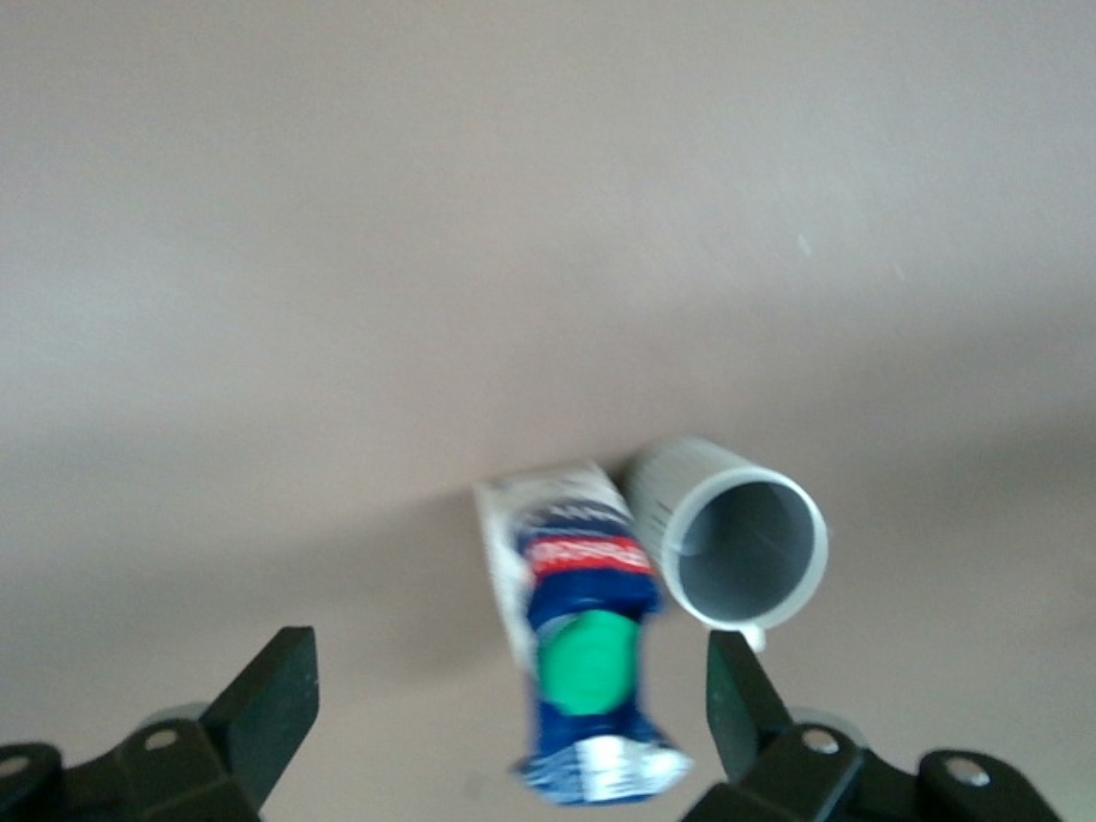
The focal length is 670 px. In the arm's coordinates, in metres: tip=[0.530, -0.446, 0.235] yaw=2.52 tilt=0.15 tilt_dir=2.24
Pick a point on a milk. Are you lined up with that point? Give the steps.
Milk: pixel (583, 658)
Where the gripper would land: (481, 471)
Error right in the picture ≈ 0.028 m
Error up in the picture ≈ -0.027 m
Picture right, in the arm's axes = (cos(yaw), sin(yaw)) = (cos(2.52), sin(2.52)) = (-0.813, 0.582)
Picture up, in the arm's axes = (-sin(yaw), cos(yaw)) = (-0.582, -0.813)
Move = error right · picture right + error up · picture up = 0.028 · (-0.813, 0.582) + (-0.027) · (-0.582, -0.813) = (-0.007, 0.038) m
Goal = tip + move = (0.530, -0.446) + (-0.007, 0.038) = (0.523, -0.408) m
Length of the move = √((-0.007)² + 0.038²) = 0.039 m
Lined up (within 0.02 m)? 0.039 ≥ 0.02, so no
